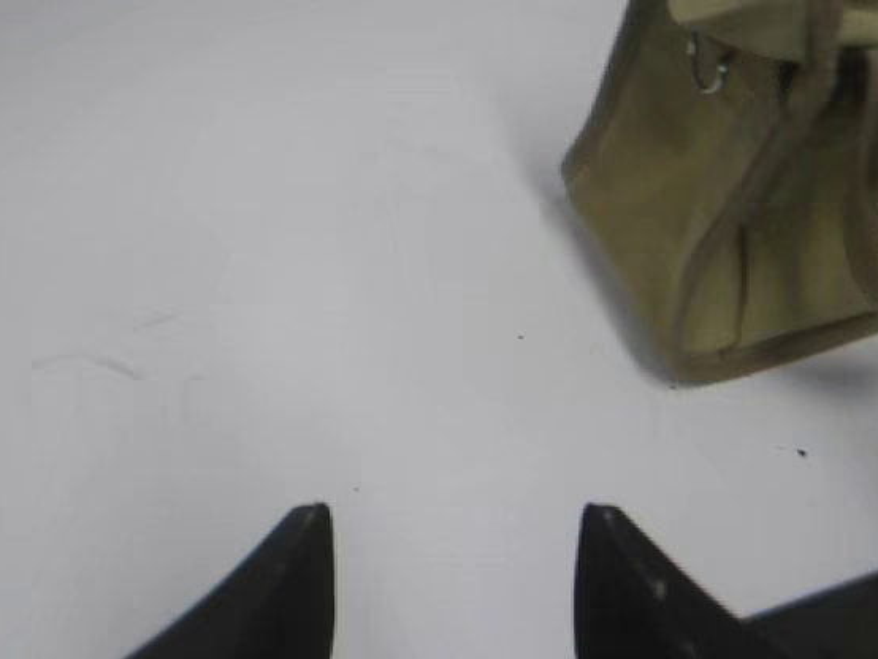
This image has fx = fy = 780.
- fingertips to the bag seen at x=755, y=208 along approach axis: 0.23 metres
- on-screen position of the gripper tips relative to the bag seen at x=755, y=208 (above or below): below
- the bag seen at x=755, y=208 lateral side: right
